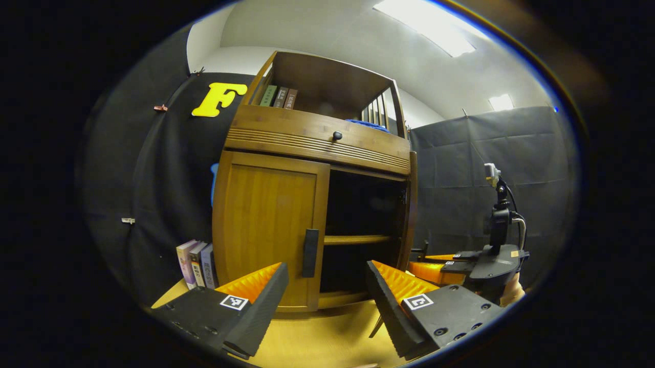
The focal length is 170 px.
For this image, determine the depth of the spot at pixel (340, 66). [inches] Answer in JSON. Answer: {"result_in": 22.3}
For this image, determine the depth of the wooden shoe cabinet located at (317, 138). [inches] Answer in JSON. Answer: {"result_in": 16.3}
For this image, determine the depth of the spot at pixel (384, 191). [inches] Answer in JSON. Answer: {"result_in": 24.4}
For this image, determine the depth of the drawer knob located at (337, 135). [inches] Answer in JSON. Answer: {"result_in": 16.3}
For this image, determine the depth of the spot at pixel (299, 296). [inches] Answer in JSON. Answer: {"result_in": 14.2}
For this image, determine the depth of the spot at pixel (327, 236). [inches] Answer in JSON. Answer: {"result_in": 17.9}
